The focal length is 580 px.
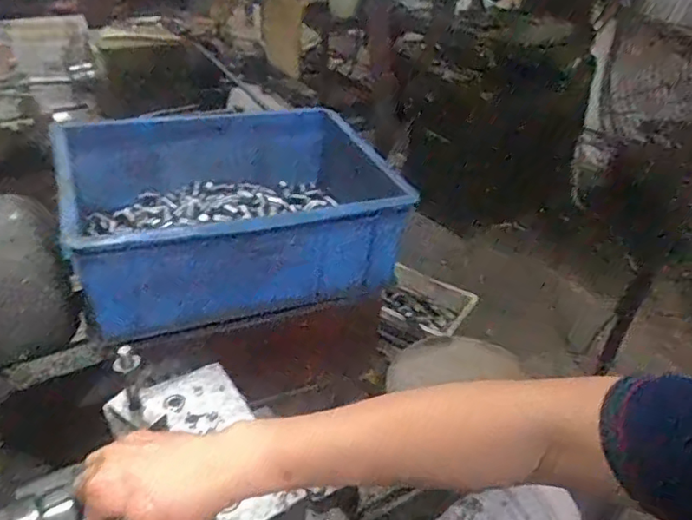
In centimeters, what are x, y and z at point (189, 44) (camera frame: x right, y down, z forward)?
(-33.1, -45.5, 122.0)

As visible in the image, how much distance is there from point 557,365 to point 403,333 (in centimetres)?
33.3

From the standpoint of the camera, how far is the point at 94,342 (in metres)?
0.653

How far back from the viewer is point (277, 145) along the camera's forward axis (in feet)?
2.971

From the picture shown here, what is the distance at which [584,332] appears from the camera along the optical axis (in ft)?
3.334

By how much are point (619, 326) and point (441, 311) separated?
0.997 ft

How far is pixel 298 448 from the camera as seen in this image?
0.383m

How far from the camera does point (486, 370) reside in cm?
71.5

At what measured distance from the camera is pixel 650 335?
955 millimetres

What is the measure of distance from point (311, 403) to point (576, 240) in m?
0.488

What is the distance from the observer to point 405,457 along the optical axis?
384mm

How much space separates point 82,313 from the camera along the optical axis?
635mm

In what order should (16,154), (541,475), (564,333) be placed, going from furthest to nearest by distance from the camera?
(16,154) > (564,333) > (541,475)

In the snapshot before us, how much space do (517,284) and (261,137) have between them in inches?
19.64

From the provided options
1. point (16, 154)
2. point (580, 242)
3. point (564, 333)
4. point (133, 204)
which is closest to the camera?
point (133, 204)

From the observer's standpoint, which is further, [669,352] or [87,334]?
[669,352]

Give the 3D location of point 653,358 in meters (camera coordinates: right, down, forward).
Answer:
(0.526, 0.169, 0.981)

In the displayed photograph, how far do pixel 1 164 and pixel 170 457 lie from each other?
104.4 centimetres

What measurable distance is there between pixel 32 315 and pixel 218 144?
0.382m

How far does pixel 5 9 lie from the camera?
238.1cm

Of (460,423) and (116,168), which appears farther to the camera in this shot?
(116,168)

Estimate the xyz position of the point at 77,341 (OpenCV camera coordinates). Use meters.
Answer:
(-0.301, 0.091, 0.648)
